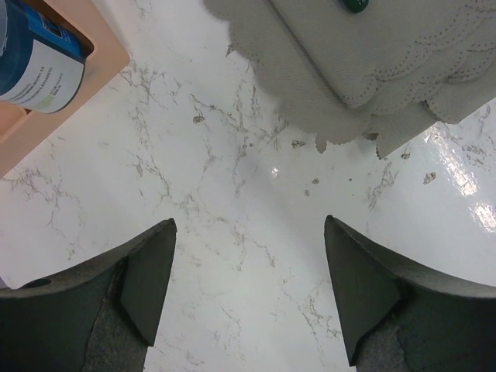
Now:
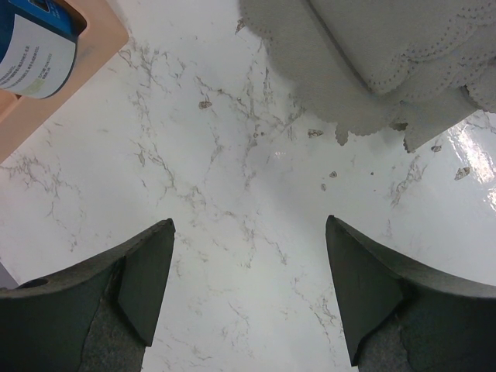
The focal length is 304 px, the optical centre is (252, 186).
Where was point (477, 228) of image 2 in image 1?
[445, 227]
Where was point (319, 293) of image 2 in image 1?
[306, 293]
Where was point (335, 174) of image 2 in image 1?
[317, 181]
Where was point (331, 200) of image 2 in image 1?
[314, 204]
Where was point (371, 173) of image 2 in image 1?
[349, 179]
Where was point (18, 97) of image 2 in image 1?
[28, 112]
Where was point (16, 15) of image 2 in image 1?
[34, 40]
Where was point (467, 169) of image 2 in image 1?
[433, 174]
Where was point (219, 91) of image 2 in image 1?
[212, 106]
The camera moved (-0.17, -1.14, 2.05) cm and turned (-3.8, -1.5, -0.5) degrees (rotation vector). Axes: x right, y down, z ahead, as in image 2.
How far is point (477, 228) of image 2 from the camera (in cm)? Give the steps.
Match in image 1: (445, 227)
Lens distortion: small
Without the rotation = (445, 227) rotated by (3.8, 1.5, 0.5) degrees = (455, 209)
Parallax in x = 455 - 477 = -22 px
Pixels from centre = 455 - 252 = 203 px
Depth = (focal length * move right - pixels from centre * move ahead) / parallax = (304 * (-0.17) - 203 * 2.05) / (-22) = (-51.68 - 416.15) / (-22) = -467.83 / (-22) = 21.3 cm
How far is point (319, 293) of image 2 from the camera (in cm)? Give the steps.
Match in image 1: (306, 293)
Lens distortion: small
Without the rotation = (306, 293) rotated by (3.8, 1.5, 0.5) degrees = (312, 272)
Parallax in y = 272 - 293 = -21 px
Pixels from centre = 272 - 186 = 86 px
Depth = (focal length * move down - pixels from centre * move ahead) / parallax = (304 * (-1.14) - 86 * 2.05) / (-21) = (-346.56 - 176.3) / (-21) = -522.86 / (-21) = 24.9 cm
